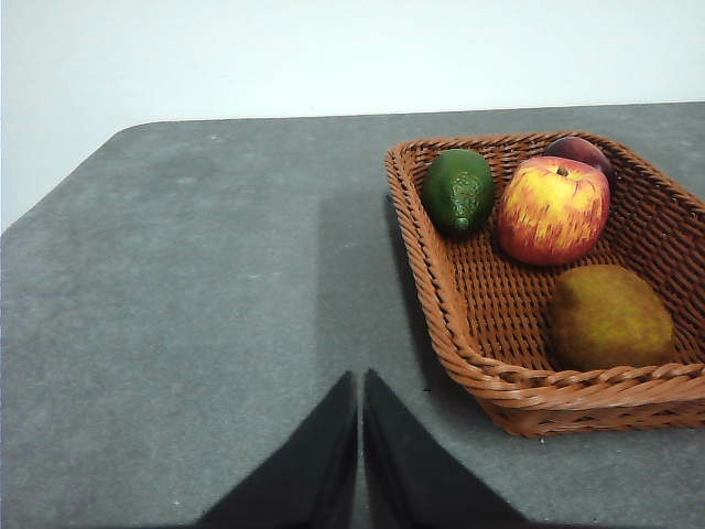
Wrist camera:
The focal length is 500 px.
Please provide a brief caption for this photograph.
Wicker basket of fruit on a grey surface
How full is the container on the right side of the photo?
It is only partly filled, with empty space remaining inside.
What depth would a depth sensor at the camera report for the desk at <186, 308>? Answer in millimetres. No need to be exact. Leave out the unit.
336
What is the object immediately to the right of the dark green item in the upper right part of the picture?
It is a red and yellow apple.
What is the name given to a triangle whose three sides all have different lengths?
A scalene triangle
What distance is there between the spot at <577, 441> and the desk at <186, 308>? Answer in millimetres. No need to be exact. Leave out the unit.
247
